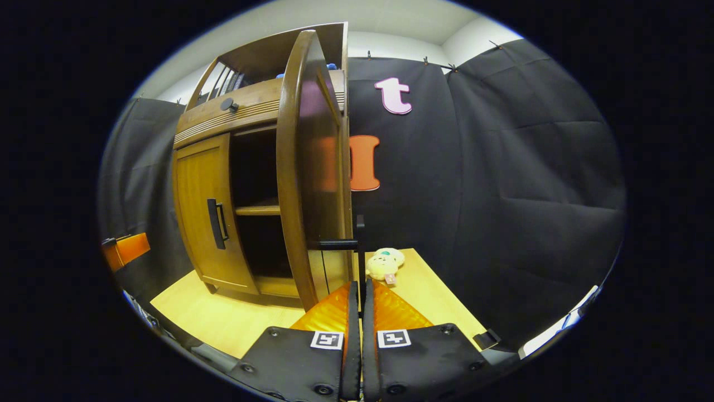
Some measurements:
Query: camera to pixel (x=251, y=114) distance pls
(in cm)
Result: 31.7cm or so.
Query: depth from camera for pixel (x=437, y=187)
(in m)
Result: It's roughly 0.953m from the lens.
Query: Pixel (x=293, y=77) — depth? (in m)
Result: Roughly 0.100m.
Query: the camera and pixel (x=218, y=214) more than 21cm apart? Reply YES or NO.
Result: YES
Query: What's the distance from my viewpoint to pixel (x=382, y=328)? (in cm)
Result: It's roughly 7.2cm from the lens.
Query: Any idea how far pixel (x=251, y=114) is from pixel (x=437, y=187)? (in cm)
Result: approx 96.3cm
